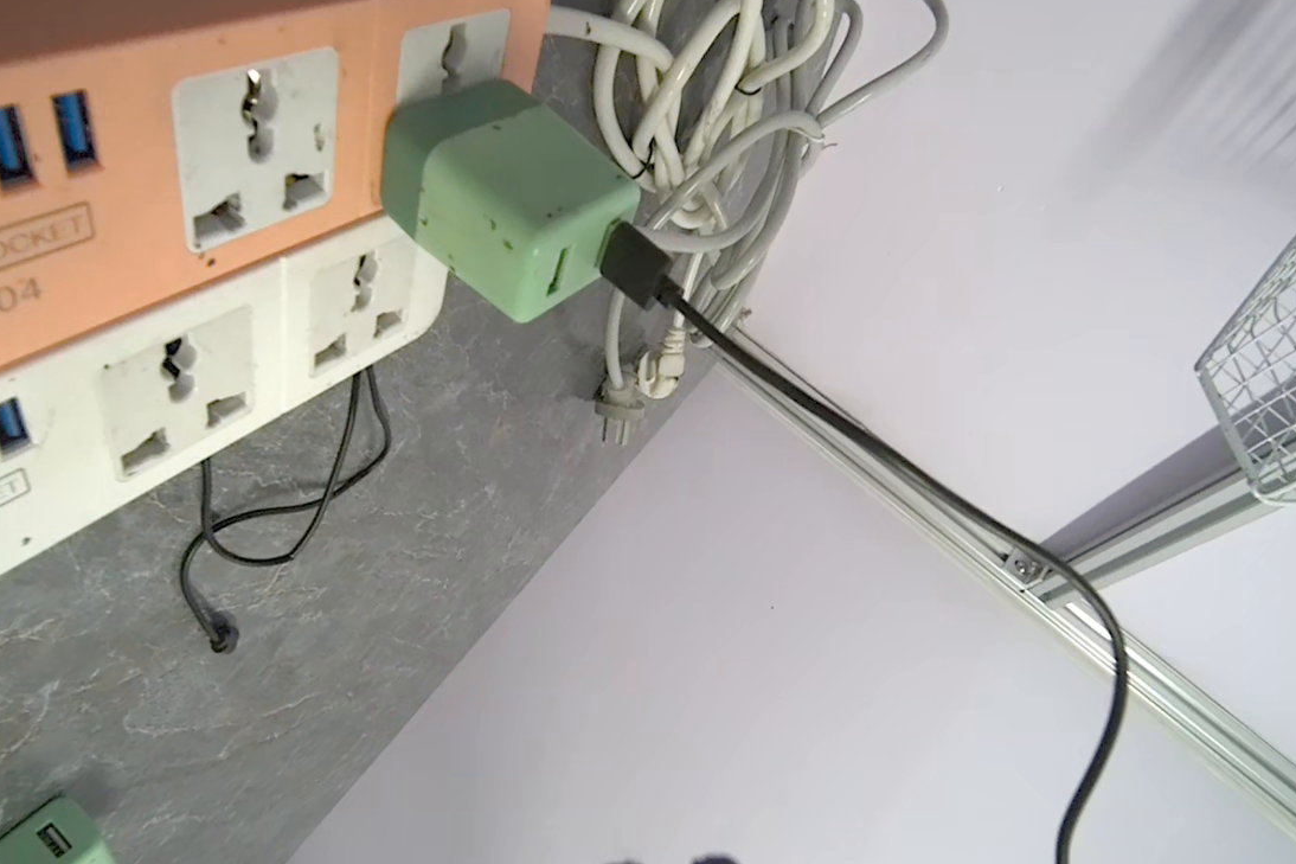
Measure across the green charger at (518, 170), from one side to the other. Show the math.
Real size ≈ 4.3 cm
Edges: (441, 261), (563, 119)
Size in pixels = √((563 − 441)² + (261 − 119)²) = 187 px
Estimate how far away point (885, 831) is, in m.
0.73
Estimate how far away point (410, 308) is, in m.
0.23
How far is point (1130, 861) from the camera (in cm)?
73.7
